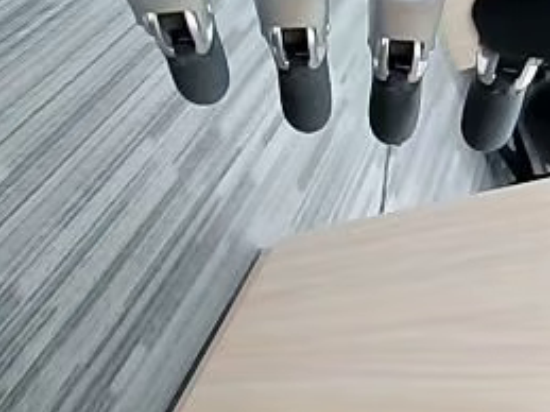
What's the camera's distance to the point at 472,136 (centimetres)? Just the number.
Answer: 17.8
If you measured from the camera, would the point at 323,372 or the point at 217,158 be closer?
Answer: point at 323,372
Is the point at 96,349 in excess of 60 cm from the lens? True or false?
Answer: true
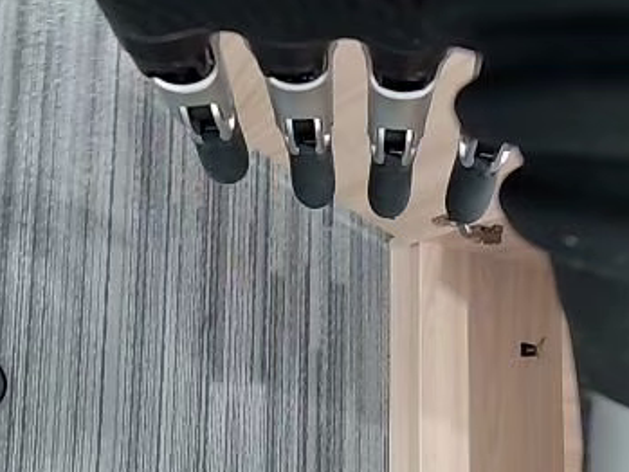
What's the camera's distance to the point at 15,145 (centimetres)? Just the number.
Answer: 60.0
Is the point at 258,305 in excess of 40 cm from the lens? True or false?
Answer: true
